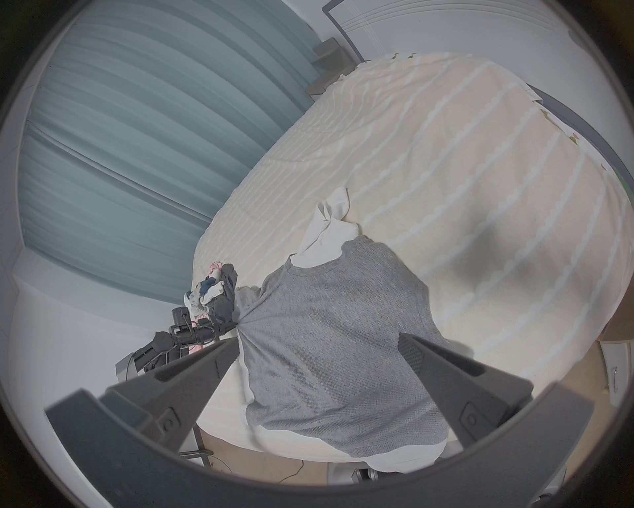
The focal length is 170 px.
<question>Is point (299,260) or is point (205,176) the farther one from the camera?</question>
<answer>point (205,176)</answer>
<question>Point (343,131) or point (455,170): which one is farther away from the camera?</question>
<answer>point (343,131)</answer>
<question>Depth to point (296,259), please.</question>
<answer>about 442mm</answer>
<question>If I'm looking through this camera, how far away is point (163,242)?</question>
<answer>about 1360mm</answer>
